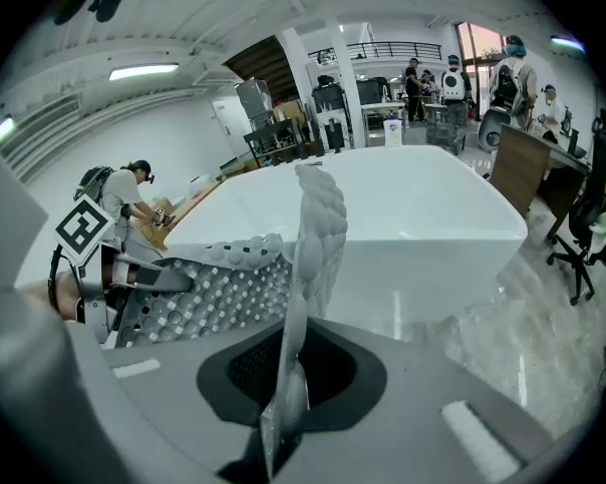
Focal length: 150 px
real distance the spot at pixel (293, 193) to the tub near (401, 222) (centimetres) = 70
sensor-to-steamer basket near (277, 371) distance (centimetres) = Not found.
camera-to-spot at pixel (227, 228) distance (centimetres) = 102
